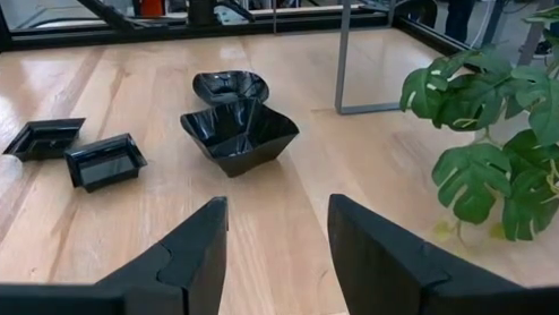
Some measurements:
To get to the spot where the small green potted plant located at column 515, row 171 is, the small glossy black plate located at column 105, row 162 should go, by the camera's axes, 301 mm to the right, 2 mm down and 98 mm back.
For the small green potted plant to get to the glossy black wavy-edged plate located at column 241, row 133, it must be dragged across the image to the left.
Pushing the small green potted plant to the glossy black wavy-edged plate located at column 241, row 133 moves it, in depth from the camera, farther
